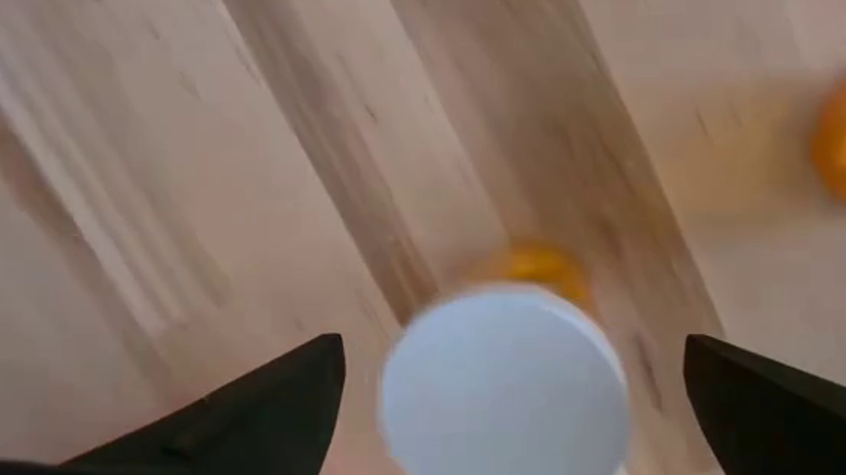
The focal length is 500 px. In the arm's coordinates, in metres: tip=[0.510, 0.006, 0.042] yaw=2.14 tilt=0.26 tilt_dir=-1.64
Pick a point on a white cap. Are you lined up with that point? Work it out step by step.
White cap: pixel (504, 403)
Spot straight below the gripper: (520, 352)
Gap right in the picture ≈ 0.001 m
Gap up in the picture ≈ 0.000 m
Picture right, in the arm's axes = (cos(yaw), sin(yaw)) = (cos(2.14), sin(2.14)) = (-0.539, 0.842)
Picture up, in the arm's axes = (-sin(yaw), cos(yaw)) = (-0.842, -0.539)
Move = gap right × picture right + gap up × picture up = 0.001 × (-0.539, 0.842) + 0.000 × (-0.842, -0.539) = (-0.001, 0.001) m
Target = tip + move = (0.510, 0.006) + (-0.001, 0.001) = (0.509, 0.007) m
Distance to move = √((-0.001)² + 0.001²) = 0.001 m
Lined up (within 0.02 m)? 0.001 < 0.02, so yes
